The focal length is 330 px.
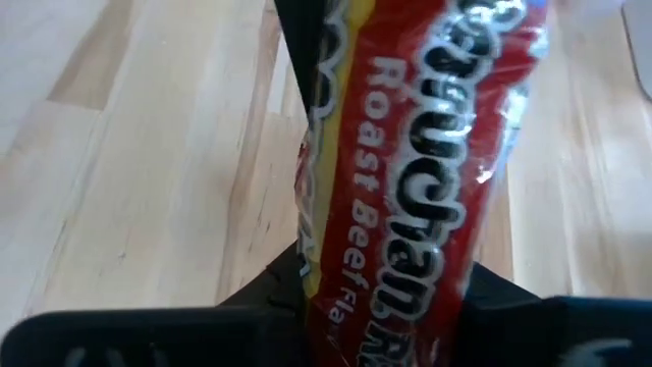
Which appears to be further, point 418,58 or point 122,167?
point 122,167

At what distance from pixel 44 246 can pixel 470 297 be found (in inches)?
8.14

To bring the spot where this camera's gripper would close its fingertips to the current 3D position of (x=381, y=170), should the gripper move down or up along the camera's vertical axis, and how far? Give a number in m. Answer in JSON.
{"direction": "up", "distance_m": 0.021}

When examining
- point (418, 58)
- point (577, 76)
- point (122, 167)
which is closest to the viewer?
point (418, 58)

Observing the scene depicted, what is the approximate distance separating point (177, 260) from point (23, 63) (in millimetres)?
152

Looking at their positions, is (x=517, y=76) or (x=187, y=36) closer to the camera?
(x=517, y=76)

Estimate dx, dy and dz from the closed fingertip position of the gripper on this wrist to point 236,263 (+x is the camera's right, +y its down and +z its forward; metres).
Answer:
(-0.064, 0.026, 0.076)

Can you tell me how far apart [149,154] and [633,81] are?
0.395 metres

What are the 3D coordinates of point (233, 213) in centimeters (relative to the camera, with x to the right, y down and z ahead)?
(-5.8, 1.7, 19.3)

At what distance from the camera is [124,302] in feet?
0.555

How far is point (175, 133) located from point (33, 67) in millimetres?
92

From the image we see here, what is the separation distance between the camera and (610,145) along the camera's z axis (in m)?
0.264

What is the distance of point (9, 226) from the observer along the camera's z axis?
169 mm

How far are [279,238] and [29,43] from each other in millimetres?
194

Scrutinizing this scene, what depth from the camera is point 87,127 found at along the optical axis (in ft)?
0.627

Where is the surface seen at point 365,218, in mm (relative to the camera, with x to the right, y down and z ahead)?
(6, 6, 57)

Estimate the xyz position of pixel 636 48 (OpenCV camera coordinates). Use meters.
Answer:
(0.276, -0.123, 0.297)

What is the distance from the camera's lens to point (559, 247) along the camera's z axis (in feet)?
0.746

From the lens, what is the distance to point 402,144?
5.3 centimetres

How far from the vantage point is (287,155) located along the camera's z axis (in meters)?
0.210

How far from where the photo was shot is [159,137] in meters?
0.198

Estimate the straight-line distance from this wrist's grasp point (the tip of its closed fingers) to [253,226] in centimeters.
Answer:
10.1

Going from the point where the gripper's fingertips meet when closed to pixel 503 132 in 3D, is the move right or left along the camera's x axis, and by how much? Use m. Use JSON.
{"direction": "right", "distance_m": 0.017}

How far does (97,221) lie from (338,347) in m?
0.172

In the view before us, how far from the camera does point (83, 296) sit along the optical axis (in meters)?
0.166

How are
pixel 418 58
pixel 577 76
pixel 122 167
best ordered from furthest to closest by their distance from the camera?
pixel 577 76, pixel 122 167, pixel 418 58

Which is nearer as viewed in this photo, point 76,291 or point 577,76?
point 76,291
